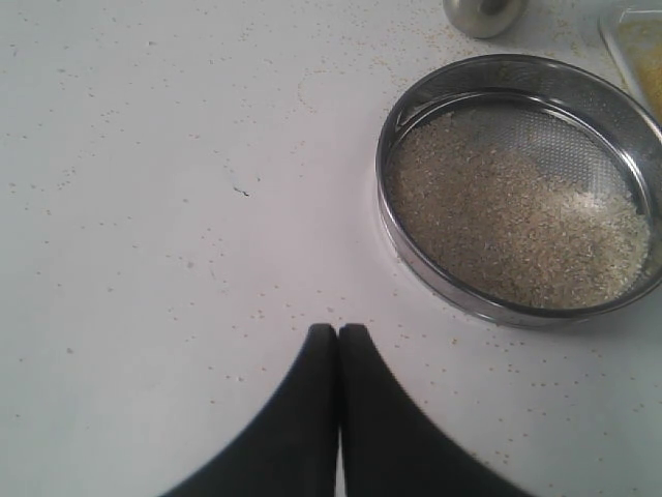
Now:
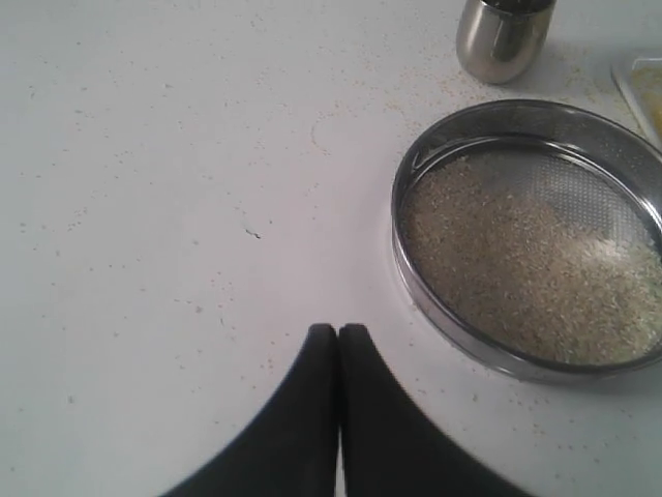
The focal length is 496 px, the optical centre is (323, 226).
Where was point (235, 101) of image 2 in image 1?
[220, 59]
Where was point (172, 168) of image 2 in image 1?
[159, 127]
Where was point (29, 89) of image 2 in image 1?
[12, 48]
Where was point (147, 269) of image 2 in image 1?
[138, 227]
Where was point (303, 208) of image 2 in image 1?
[290, 166]
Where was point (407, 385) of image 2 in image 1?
[390, 332]
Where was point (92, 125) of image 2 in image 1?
[77, 84]
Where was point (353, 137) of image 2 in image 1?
[339, 94]
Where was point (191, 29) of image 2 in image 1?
out of view
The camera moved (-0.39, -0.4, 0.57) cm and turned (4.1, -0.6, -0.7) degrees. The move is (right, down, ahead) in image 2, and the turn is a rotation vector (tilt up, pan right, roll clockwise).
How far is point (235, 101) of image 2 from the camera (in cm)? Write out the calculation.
Match in image 1: (220, 59)
Lens distortion: small
With the camera's turn undone = (220, 59) rotated by (-4.1, 0.6, 0.7) degrees = (229, 97)
Disparity in x = 229 - 235 = -6 px, too small to triangulate
Estimated depth ≈ 32.6 cm
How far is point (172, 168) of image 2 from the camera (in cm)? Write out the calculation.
Match in image 1: (159, 127)
Lens distortion: small
With the camera's turn undone = (159, 127) rotated by (-4.1, 0.6, 0.7) degrees = (168, 162)
Disparity in y = 162 - 168 = -6 px, too small to triangulate
Estimated depth ≈ 30.2 cm
